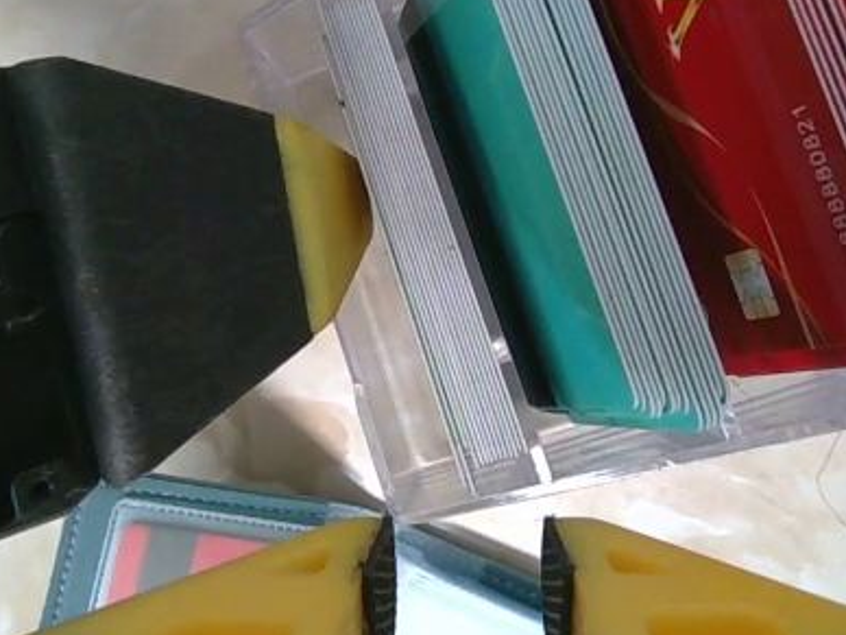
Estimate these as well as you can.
how far do my fingers have to go to hit the red credit card at column 792, row 265, each way
Roughly is fine.

2 inches to the right; 1 inch up; 2 inches forward

